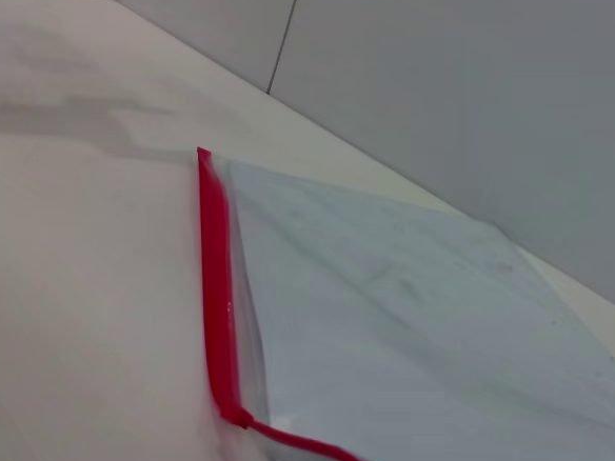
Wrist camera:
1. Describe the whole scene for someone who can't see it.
A pale, translucent pouch-like item with red edging lies on a plain off-white surface. Behind it is a plain grey panel with a thin dark seam, and a soft shadow falls on the surface at the upper left.
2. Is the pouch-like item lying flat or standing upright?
It is lying flat.
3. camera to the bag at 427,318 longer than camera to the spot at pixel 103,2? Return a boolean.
false
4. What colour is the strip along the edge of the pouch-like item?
The strip is red.
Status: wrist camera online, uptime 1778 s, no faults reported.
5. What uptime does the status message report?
1778 s
